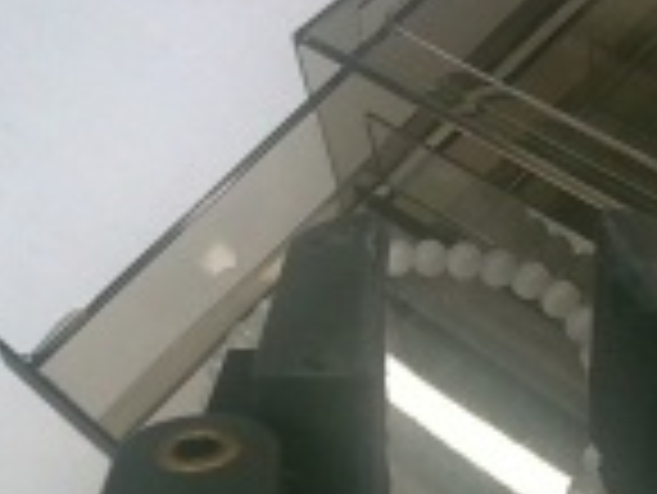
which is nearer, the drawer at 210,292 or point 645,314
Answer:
Point 645,314
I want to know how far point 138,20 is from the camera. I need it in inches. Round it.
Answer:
Around 13 inches
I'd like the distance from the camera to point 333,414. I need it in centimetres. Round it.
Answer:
Around 8 centimetres
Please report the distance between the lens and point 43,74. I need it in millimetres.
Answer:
Around 320 millimetres
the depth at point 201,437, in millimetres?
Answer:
Around 75 millimetres
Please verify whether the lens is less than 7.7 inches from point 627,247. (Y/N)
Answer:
Y
